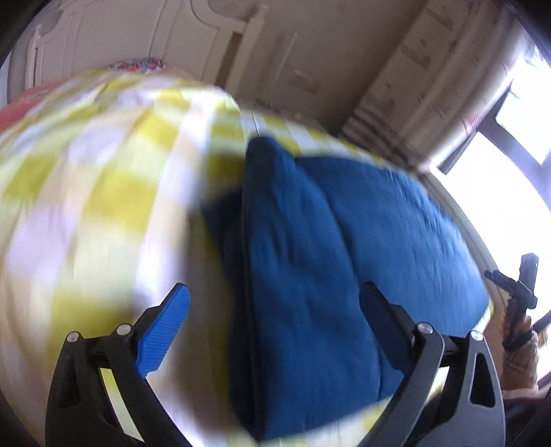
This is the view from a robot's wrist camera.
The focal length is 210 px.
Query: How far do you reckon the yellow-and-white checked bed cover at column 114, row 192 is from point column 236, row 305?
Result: 13.2 centimetres
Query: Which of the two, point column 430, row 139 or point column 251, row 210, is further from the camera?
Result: Point column 430, row 139
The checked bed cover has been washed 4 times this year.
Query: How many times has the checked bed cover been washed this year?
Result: The checked bed cover has been washed 4 times this year.
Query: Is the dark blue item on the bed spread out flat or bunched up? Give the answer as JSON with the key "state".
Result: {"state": "bunched up"}
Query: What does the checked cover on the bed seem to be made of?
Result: Woven fabric, perhaps cotton
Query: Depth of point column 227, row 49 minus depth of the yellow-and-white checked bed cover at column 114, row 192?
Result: 62.3 centimetres
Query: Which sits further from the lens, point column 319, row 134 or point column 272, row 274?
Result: Point column 319, row 134
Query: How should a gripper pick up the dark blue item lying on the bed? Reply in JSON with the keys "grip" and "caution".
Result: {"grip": "pinch a raised fold of the fabric between the fingers and lift slowly", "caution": "avoid catching the bed cover underneath"}
